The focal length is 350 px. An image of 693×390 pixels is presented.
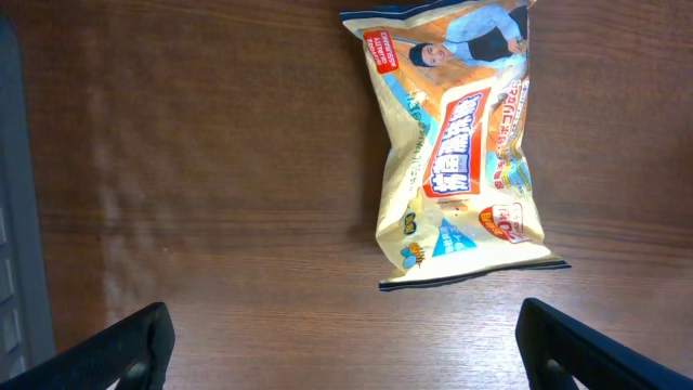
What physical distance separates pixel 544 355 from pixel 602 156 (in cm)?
27.4

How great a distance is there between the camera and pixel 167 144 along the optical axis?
0.266 metres

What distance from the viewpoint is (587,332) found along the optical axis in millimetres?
76

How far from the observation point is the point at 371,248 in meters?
0.294

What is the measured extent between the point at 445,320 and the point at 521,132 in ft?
0.561

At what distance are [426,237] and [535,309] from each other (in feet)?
0.542

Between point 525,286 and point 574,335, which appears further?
point 525,286

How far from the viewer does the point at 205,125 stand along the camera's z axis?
26.5cm

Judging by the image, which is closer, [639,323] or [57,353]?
[57,353]

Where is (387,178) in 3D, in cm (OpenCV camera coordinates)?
(2.9, -1.3, 26.5)

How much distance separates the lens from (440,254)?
24.7 cm

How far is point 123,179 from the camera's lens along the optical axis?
27.0 cm

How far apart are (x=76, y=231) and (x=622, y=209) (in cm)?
45.3

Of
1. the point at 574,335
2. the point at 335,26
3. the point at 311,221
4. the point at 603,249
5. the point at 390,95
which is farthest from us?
the point at 603,249

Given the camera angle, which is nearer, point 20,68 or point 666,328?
point 20,68

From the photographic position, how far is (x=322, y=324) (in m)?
0.306

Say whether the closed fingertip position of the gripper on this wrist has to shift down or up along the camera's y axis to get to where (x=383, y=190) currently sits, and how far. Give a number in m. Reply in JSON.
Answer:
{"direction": "up", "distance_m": 0.038}

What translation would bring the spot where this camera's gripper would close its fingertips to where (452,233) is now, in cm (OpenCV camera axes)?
(7.5, -0.7, 15.6)

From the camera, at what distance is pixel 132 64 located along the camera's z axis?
253 millimetres

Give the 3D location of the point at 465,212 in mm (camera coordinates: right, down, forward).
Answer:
(87, 12, 261)

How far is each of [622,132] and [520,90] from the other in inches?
4.72

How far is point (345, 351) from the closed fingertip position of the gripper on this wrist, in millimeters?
242

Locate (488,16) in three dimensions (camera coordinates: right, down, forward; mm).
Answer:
(91, -115, 224)

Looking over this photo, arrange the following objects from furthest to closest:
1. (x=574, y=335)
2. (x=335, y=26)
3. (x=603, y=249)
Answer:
(x=603, y=249), (x=335, y=26), (x=574, y=335)

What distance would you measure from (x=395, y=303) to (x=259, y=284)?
118 mm

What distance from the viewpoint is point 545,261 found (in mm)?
253

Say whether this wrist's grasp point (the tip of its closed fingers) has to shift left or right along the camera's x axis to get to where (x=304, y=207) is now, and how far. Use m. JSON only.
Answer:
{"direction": "left", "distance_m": 0.034}
